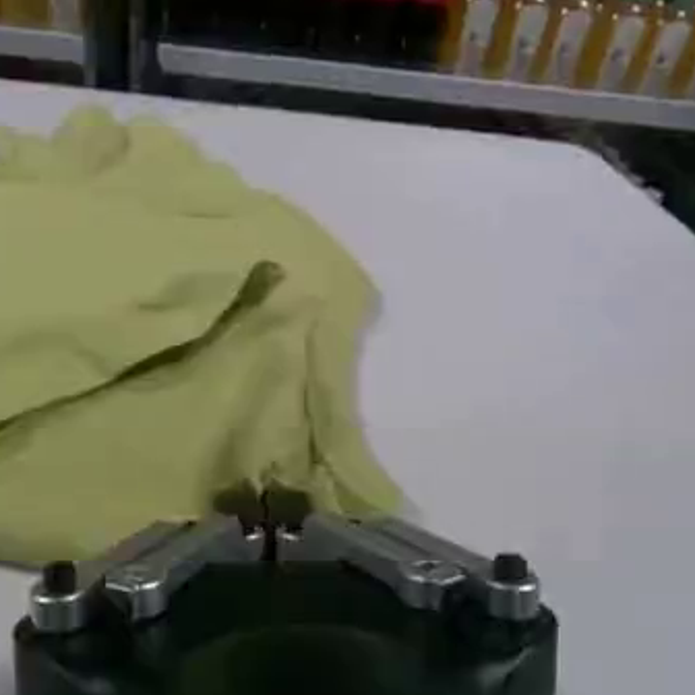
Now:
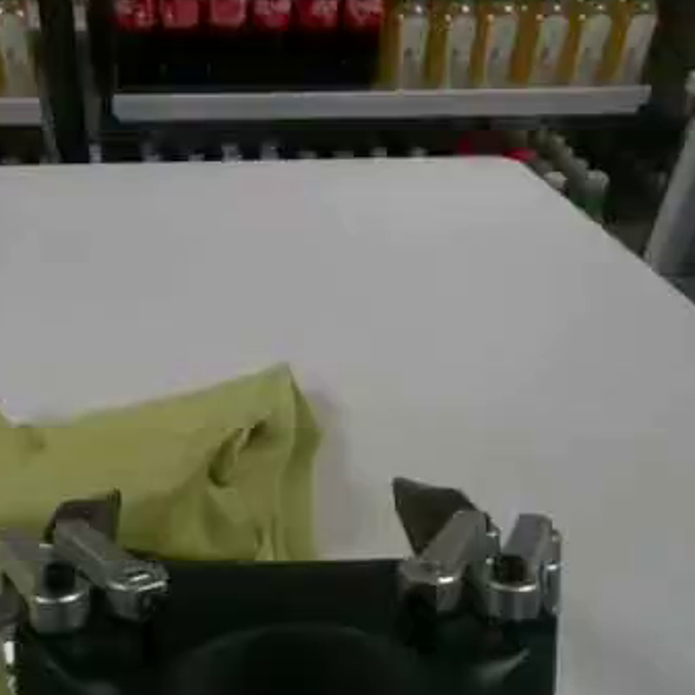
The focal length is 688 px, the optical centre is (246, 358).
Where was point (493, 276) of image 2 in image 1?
[562, 261]
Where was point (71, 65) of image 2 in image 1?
[121, 7]
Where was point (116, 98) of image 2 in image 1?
[163, 46]
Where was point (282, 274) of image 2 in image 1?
[330, 228]
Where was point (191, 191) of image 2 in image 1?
[236, 135]
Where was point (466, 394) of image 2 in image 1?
[532, 379]
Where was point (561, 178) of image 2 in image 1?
hidden
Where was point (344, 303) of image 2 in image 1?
[397, 266]
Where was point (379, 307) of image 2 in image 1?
[436, 276]
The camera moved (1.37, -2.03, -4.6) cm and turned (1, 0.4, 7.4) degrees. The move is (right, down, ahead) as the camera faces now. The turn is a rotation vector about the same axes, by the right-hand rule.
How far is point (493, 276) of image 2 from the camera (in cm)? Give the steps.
In image 1: (562, 261)
Lens distortion: small
Without the rotation = (562, 261) rotated by (-1, -0.4, -7.4) degrees = (541, 234)
Disparity in x = 541 - 493 = 48 px
Pixels from centre = 541 - 246 = 295 px
Depth = (focal length × move right - pixels from centre × move ahead) / disparity = (688 × 1.37 - 295 × (-4.6)) / 48 = (942.56 - (-1357)) / 48 = 2299.56 / 48 = 47.9 cm
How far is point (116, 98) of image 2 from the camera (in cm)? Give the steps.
In image 1: (163, 46)
Lens distortion: small
Without the rotation = (163, 46) rotated by (-1, -0.4, -7.4) degrees = (120, 73)
Disparity in y = 73 - 98 = -25 px
Pixels from centre = 73 - 358 = -285 px
Depth = (focal length × move down - pixels from centre × move ahead) / disparity = (688 × (-2.03) - (-285) × (-4.6)) / (-25) = (-1396.64 - 1311) / (-25) = -2707.64 / (-25) = 108.3 cm
